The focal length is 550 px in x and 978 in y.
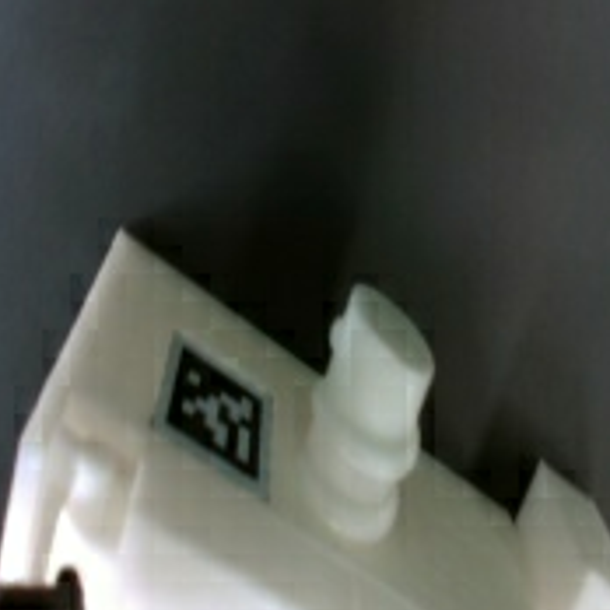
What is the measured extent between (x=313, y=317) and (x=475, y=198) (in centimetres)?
4.6

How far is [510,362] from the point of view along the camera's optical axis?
0.502ft

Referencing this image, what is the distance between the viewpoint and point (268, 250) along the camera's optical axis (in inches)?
5.68

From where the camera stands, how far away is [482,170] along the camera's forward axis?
14.1cm

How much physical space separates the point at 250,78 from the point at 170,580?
0.070 m

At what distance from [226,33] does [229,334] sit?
0.041 metres

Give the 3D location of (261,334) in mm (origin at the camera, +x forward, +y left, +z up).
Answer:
(148, 12, -4)

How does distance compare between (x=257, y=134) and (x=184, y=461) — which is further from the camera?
(x=257, y=134)

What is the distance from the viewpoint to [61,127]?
137 millimetres

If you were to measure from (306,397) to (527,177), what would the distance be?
6.5 cm

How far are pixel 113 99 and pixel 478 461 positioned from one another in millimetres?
113

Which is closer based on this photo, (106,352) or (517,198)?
(106,352)

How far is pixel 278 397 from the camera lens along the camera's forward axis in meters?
0.135

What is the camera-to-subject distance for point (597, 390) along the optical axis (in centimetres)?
15.6

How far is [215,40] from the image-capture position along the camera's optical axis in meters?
0.133

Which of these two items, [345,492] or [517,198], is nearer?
[345,492]

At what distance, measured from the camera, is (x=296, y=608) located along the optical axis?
0.101 metres

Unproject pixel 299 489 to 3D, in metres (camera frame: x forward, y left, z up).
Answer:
(0.118, 0.001, -0.022)

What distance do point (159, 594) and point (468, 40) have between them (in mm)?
98

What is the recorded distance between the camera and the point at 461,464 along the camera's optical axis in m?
0.160

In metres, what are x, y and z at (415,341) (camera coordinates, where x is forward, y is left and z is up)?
(0.119, -0.024, -0.005)
